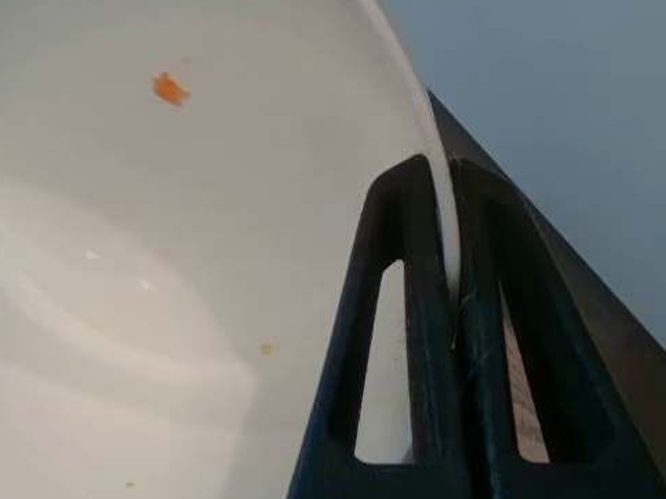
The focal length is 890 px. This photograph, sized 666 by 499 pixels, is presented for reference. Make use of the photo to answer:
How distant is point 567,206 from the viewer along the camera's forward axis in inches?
26.51

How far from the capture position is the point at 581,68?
56.1cm

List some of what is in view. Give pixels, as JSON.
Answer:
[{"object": "orange fleck", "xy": [170, 86]}]

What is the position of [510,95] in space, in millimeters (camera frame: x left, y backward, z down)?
(-132, -654, -115)

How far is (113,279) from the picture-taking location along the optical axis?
196 mm

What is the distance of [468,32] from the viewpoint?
2.146ft

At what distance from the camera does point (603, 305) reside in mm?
791

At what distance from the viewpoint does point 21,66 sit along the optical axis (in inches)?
6.91

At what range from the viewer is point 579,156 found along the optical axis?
0.619 m

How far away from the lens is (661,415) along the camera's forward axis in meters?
0.749
